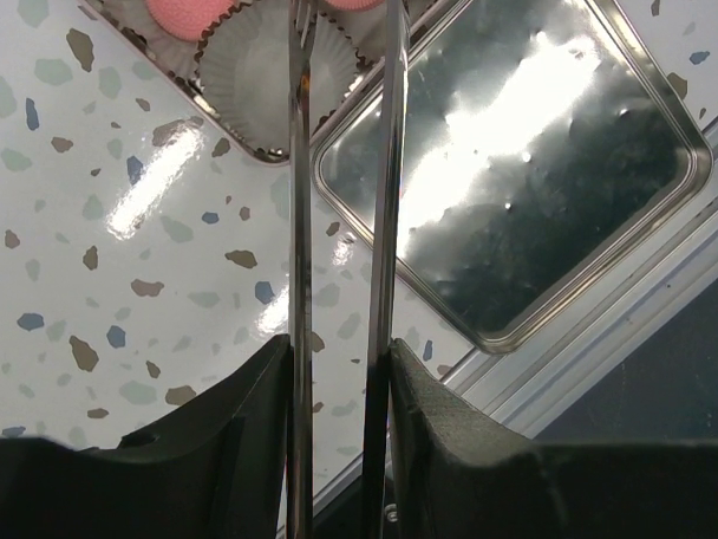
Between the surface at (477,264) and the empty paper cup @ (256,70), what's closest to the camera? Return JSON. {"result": "empty paper cup @ (256,70)"}
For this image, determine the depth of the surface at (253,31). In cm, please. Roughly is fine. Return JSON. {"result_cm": 23}
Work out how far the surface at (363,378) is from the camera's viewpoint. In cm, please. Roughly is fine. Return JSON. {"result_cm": 32}
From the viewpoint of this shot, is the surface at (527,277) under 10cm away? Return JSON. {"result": false}
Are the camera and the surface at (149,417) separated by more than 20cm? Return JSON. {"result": true}
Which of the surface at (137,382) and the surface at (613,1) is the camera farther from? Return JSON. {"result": "surface at (137,382)"}
